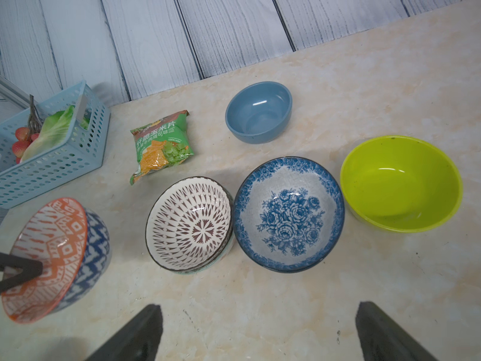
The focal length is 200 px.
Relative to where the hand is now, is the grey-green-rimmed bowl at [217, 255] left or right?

left

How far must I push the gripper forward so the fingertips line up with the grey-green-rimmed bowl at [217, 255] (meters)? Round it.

0.11 meters

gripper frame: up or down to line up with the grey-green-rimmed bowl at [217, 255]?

down

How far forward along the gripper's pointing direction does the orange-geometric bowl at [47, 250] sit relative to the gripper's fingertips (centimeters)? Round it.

12 centimeters

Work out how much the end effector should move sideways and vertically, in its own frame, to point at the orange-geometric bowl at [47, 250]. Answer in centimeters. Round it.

25 centimeters to the left and 8 centimeters down

